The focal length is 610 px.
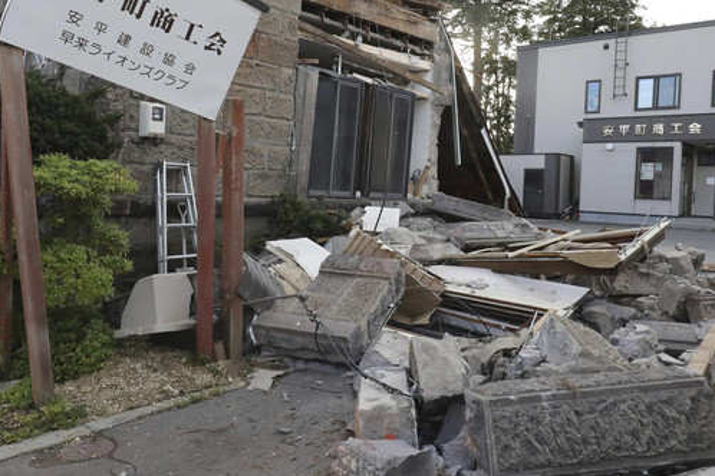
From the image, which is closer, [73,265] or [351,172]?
[73,265]

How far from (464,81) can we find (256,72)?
5.63m

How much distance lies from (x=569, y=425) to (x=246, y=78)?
5492 mm

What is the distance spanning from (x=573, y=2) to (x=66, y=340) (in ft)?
131

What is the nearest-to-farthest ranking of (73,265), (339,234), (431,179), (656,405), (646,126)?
(656,405), (73,265), (339,234), (431,179), (646,126)

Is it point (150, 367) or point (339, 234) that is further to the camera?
point (339, 234)

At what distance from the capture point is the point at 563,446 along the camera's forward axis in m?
2.93

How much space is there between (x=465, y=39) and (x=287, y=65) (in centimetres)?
2773

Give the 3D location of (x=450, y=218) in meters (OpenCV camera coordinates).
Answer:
(1.53, -0.33, 10.01)

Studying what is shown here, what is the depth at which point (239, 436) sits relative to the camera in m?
3.77

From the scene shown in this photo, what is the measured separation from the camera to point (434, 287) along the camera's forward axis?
5724mm

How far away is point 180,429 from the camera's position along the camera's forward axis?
3.84m

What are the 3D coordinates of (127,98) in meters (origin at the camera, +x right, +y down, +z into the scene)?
(-2.31, -1.41, 6.06)

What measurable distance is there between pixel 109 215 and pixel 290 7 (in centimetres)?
347

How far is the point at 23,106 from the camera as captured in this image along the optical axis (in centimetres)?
374

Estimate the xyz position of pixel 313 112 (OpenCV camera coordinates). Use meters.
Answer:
(-0.58, -1.67, 7.97)

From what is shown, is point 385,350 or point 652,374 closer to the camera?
point 652,374

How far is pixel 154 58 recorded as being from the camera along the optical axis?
4032 millimetres

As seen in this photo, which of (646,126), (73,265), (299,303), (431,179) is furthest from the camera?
(646,126)

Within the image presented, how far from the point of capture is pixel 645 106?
24036 millimetres

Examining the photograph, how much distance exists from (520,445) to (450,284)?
3.22m

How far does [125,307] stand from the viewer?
509 centimetres

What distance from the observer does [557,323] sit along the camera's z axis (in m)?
4.21
